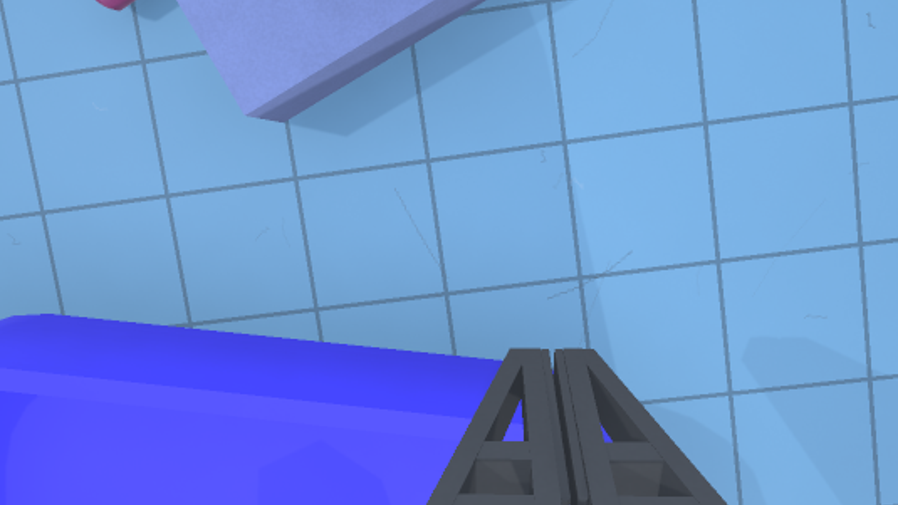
Q1. For alignment with the point at column 438, row 202, what lateral step should the arm take?
A1. Something like 2.1 cm to the left.

Q2. 20 cm forward along the gripper axis — would that still leave it short of the point at column 438, row 202? Write 1 for yes and 0 for no.
A2. 0

